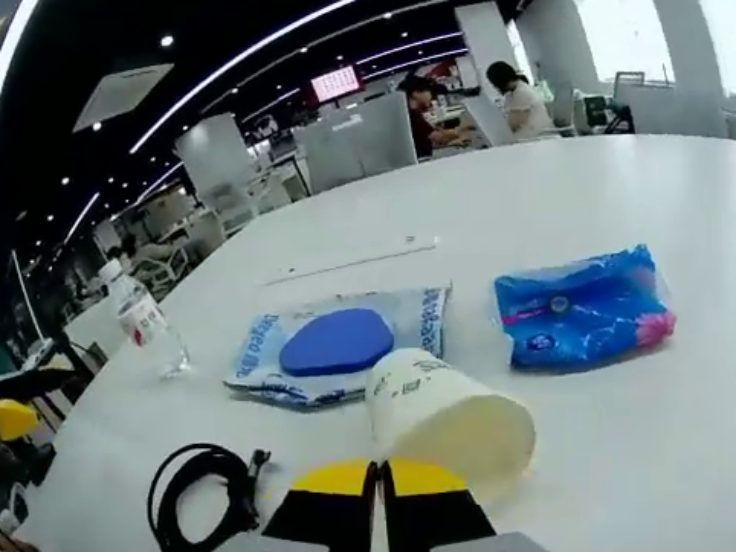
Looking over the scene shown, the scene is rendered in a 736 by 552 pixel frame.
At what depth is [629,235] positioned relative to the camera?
0.288 m

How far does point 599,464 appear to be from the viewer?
125mm

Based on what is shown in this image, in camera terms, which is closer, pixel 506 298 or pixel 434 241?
pixel 506 298

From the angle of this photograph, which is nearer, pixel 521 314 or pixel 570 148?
pixel 521 314

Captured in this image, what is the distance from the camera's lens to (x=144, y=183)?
4894mm

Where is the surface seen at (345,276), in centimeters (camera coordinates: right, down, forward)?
(-3.0, 0.1, 44.4)

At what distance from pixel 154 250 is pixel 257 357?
13.268 feet

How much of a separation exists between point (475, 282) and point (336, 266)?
23.0 cm

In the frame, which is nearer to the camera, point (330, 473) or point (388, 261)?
point (330, 473)

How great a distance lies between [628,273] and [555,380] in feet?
0.323

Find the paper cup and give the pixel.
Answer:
(449, 417)

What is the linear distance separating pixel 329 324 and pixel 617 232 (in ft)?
1.172

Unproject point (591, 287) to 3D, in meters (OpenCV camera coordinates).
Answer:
(0.162, 0.003, 0.195)

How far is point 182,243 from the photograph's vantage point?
3627mm

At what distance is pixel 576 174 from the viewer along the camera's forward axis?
0.503 meters

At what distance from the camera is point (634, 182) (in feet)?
1.325

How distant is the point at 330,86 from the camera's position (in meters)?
2.866

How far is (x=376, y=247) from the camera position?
48.9 cm
